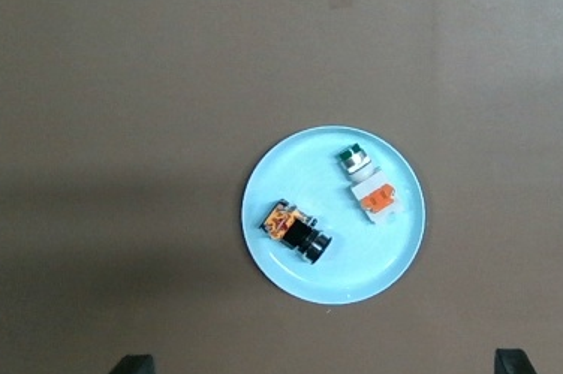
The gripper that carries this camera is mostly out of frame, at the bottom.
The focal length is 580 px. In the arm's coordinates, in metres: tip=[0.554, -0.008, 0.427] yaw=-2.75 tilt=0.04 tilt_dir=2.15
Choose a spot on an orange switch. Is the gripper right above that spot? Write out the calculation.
Orange switch: pixel (291, 228)
Where the gripper would land: (353, 155)
Offset right in the picture ≈ -0.064 m
Offset up in the picture ≈ -0.071 m
Picture right, in the arm's axes = (cos(yaw), sin(yaw)) = (cos(-2.75), sin(-2.75)) = (-0.924, -0.382)
Picture up, in the arm's axes = (-sin(yaw), cos(yaw)) = (0.382, -0.924)
Move = offset right · picture right + offset up · picture up = -0.064 · (-0.924, -0.382) + (-0.071) · (0.382, -0.924) = (0.032, 0.090) m
Goal = tip + move = (0.554, -0.008) + (0.032, 0.090) = (0.586, 0.082) m
Distance to move = √(0.032² + 0.090²) = 0.096 m
Lined up (within 0.02 m)? 0.096 ≥ 0.02, so no
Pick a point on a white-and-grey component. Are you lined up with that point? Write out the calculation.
White-and-grey component: pixel (367, 189)
Where the gripper would land: (353, 155)
Offset right in the picture ≈ 0.012 m
Offset up in the picture ≈ -0.033 m
Picture right, in the arm's axes = (cos(yaw), sin(yaw)) = (cos(-2.75), sin(-2.75)) = (-0.924, -0.382)
Picture up, in the arm's axes = (-sin(yaw), cos(yaw)) = (0.382, -0.924)
Move = offset right · picture right + offset up · picture up = 0.012 · (-0.924, -0.382) + (-0.033) · (0.382, -0.924) = (-0.024, 0.026) m
Goal = tip + move = (0.554, -0.008) + (-0.024, 0.026) = (0.530, 0.018) m
Distance to move = √((-0.024)² + 0.026²) = 0.035 m
Lined up (within 0.02 m)? 0.035 ≥ 0.02, so no
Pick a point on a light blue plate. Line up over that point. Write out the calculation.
Light blue plate: pixel (351, 262)
Where the gripper would land: (353, 155)
Offset right in the picture ≈ -0.006 m
Offset up in the picture ≈ -0.115 m
Picture right, in the arm's axes = (cos(yaw), sin(yaw)) = (cos(-2.75), sin(-2.75)) = (-0.924, -0.382)
Picture up, in the arm's axes = (-sin(yaw), cos(yaw)) = (0.382, -0.924)
Move = offset right · picture right + offset up · picture up = -0.006 · (-0.924, -0.382) + (-0.115) · (0.382, -0.924) = (-0.038, 0.109) m
Goal = tip + move = (0.554, -0.008) + (-0.038, 0.109) = (0.516, 0.101) m
Distance to move = √((-0.038)² + 0.109²) = 0.115 m
Already lined up (within 0.02 m)? 0.115 ≥ 0.02, so no
